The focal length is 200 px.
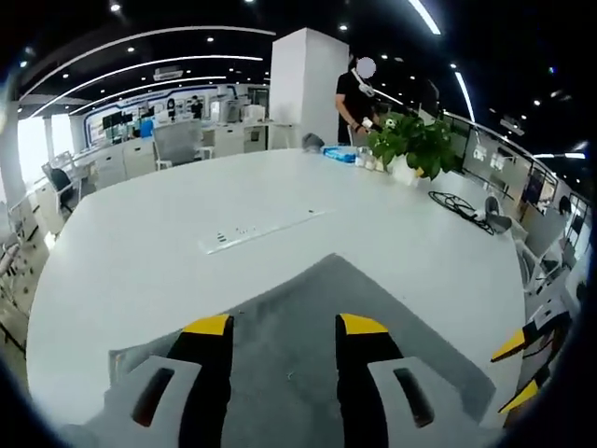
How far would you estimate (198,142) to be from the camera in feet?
6.643

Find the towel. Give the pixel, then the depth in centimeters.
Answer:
[280,345], 18.5 centimeters

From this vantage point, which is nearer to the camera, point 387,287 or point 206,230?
point 387,287

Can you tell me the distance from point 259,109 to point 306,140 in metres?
2.457

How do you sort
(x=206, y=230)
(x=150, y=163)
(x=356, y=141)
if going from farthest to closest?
(x=150, y=163) → (x=356, y=141) → (x=206, y=230)

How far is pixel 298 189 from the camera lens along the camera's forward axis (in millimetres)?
540

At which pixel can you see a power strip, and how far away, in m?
[261, 229], 0.371 m

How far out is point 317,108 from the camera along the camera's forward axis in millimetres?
2881

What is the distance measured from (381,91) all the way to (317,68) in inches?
117.65

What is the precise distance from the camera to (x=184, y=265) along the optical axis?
0.272 m

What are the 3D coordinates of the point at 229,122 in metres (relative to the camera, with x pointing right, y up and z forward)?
(-1.068, 1.776, 2.922)

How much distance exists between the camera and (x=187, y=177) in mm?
602

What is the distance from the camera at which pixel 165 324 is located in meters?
0.184

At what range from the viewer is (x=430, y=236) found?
0.385 metres

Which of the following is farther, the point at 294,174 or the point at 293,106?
the point at 293,106

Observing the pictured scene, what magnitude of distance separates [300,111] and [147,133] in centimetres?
248.9

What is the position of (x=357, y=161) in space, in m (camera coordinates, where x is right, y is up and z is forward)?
(0.290, 0.289, 0.815)

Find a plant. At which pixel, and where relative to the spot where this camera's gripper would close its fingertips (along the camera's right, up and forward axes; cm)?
[415,145], offset (44.8, 34.6, 44.5)

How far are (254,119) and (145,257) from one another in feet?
10.056

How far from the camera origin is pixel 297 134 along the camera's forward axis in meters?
2.993
